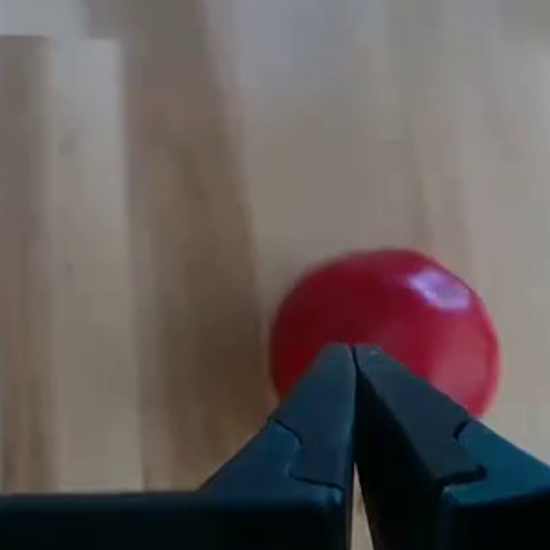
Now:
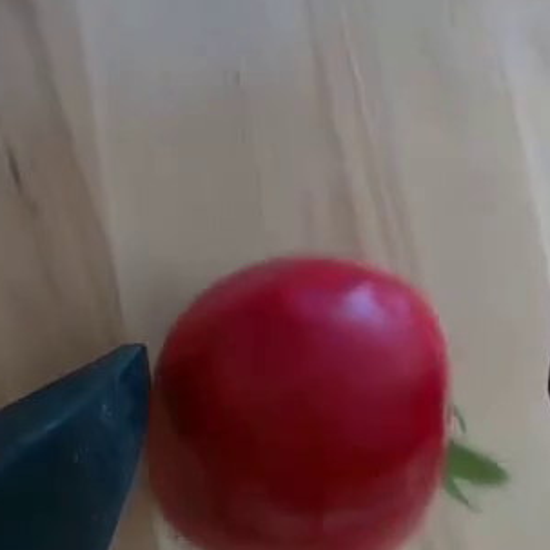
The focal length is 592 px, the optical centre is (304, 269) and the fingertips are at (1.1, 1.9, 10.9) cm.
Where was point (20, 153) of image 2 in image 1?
[195, 156]
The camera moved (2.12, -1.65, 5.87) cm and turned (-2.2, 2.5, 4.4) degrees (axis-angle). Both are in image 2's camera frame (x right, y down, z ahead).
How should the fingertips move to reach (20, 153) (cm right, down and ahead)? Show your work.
Same point in image 1: (195, 156)
Lens distortion: small
With the camera's turn undone = (195, 156) rotated by (2.2, -2.5, -4.4) degrees = (158, 141)
Parallax in x = 158 - 20 = 138 px
Pixels from centre = 158 - 304 = -146 px
Depth = (focal length × move right - pixels from centre × move ahead) / parallax = (592 × 2.12 - (-146) × 5.87) / 138 = (1255.04 - (-857.02)) / 138 = 2112.06 / 138 = 15.3 cm
Right of the camera = (x - centre x) × depth / focal length = (20 - 304) × 15.3 / 592 = -7.3 cm
Down from the camera = (y - centre y) × depth / focal length = (153 - 269) × 15.3 / 592 = -3.0 cm
Offset = (right, down, depth) - fingertips = (-7.3, -3.0, 15.3) - (1.1, 1.9, 10.9) = (-8.4, -4.9, 4.4) cm
Between the fingers? no
